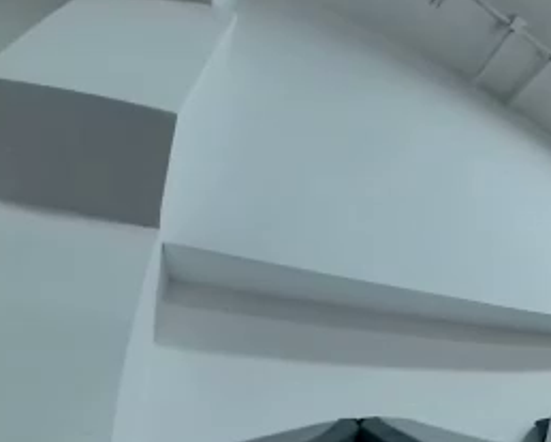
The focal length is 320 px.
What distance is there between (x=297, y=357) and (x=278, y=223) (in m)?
0.310

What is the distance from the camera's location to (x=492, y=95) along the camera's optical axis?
183.9cm

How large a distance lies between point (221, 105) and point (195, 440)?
81.6 cm

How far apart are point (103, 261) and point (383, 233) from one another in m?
0.607

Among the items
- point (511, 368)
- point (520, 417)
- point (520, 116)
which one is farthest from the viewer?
point (520, 116)

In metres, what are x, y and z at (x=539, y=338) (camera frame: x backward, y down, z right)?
(-0.898, 0.432, 0.977)

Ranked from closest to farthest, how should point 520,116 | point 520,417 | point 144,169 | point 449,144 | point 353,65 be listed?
point 144,169
point 520,417
point 449,144
point 353,65
point 520,116

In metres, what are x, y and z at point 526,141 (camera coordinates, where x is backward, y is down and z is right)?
(-1.575, -0.532, 1.484)

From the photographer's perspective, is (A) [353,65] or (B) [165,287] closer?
(B) [165,287]

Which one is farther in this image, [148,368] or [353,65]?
[353,65]

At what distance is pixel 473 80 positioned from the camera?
175.0 cm

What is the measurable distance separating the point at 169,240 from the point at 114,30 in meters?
0.487

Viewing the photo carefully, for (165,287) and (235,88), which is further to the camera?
(235,88)

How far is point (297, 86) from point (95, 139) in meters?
0.724

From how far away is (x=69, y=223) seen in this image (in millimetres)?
557

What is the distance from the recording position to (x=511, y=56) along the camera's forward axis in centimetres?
159.3

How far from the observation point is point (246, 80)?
39.91 inches

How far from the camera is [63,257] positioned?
518mm

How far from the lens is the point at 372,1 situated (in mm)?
1610

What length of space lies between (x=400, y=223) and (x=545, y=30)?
2.100 m

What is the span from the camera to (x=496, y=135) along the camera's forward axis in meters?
1.437

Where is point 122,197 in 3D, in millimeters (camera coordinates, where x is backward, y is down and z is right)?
(-573, -44, -271)

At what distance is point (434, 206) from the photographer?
90.2 centimetres
